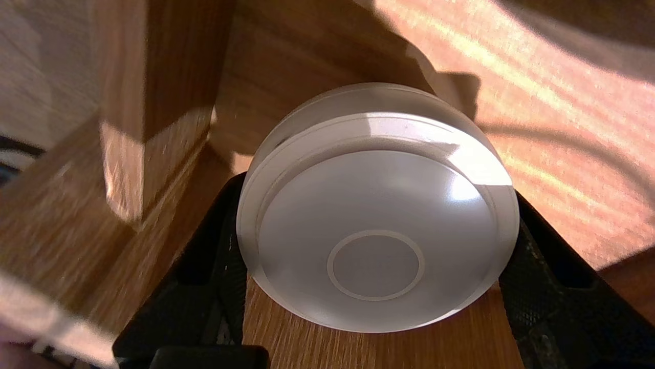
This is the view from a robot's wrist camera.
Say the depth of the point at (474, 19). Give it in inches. 4.6 in.
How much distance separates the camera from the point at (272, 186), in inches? 3.1 in.
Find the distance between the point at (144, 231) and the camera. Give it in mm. 139 mm.
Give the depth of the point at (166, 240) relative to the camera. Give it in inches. 5.8 in.
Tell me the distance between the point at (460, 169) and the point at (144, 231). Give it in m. 0.127 m.
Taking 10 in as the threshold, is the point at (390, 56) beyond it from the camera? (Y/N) N.
